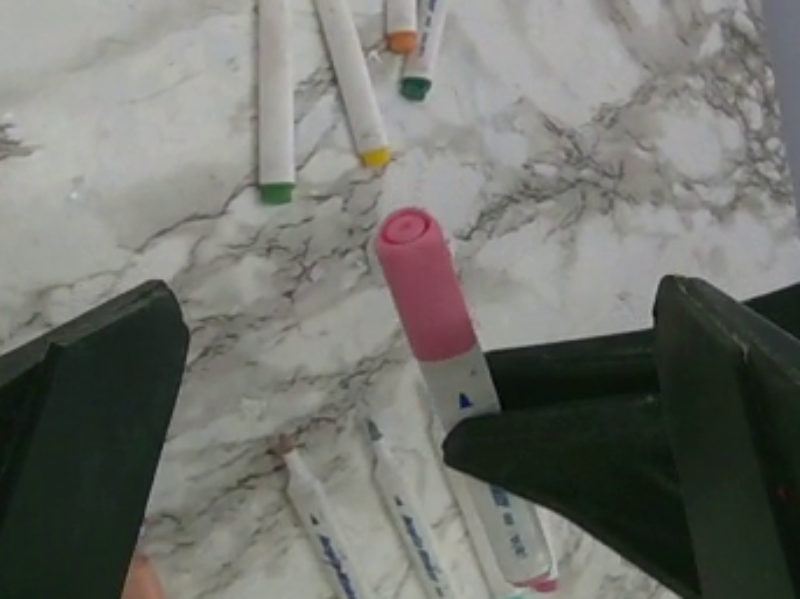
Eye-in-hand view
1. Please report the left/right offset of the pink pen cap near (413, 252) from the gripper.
Left: 0.1 cm
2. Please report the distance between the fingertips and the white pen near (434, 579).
26.1 cm
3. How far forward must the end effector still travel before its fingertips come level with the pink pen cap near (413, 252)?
1.3 cm
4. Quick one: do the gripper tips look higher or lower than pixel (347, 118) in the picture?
Lower
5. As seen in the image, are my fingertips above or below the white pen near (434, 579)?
Above
